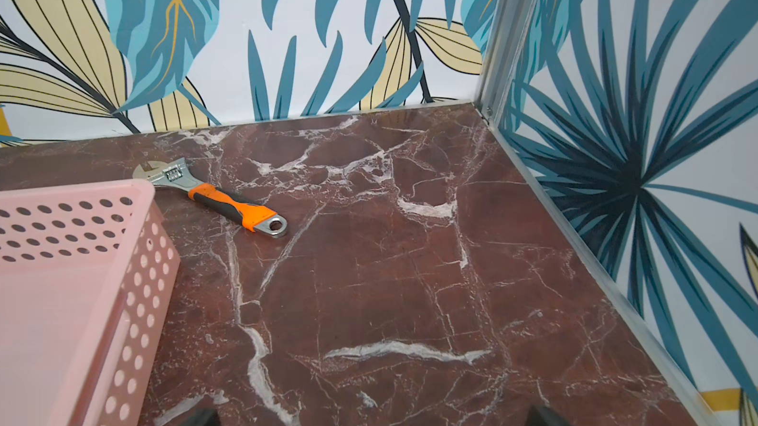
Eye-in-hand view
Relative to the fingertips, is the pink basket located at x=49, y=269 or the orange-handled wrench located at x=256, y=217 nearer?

the orange-handled wrench

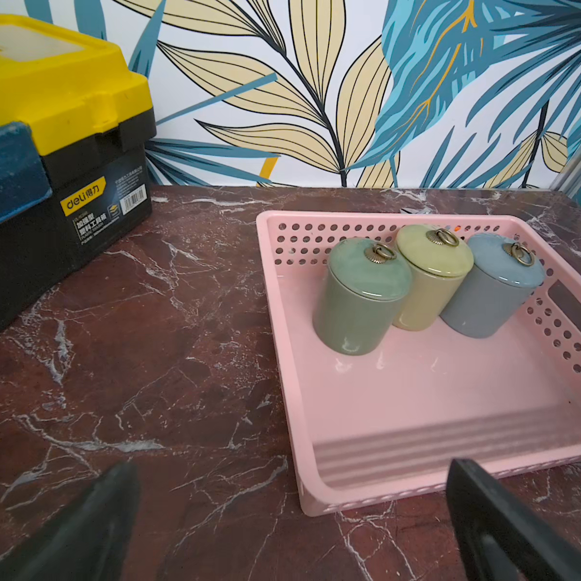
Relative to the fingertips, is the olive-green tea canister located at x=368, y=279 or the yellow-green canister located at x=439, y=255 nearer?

the olive-green tea canister

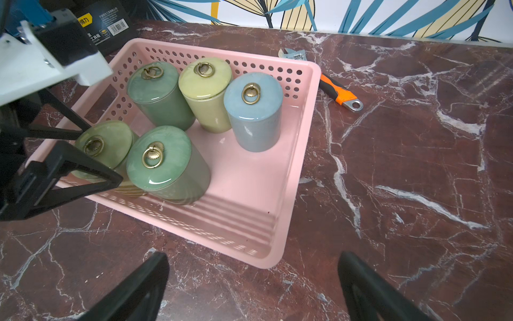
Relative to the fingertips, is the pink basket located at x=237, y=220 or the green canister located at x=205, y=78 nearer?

the pink basket

